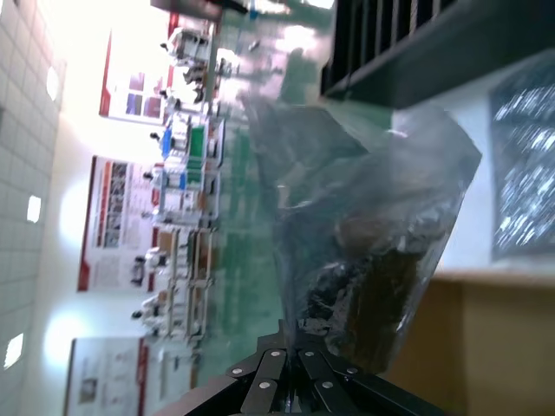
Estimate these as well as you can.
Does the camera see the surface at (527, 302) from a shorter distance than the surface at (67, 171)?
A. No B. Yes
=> B.
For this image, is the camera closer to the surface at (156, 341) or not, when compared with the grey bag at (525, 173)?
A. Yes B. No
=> B.
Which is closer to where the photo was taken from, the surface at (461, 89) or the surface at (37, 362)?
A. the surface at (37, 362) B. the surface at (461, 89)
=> B.
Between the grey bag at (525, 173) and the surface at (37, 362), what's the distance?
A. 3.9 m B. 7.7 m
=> B.
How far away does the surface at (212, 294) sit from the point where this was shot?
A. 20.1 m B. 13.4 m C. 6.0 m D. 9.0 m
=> C.
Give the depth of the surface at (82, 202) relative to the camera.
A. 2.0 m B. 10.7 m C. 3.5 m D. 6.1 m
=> D.
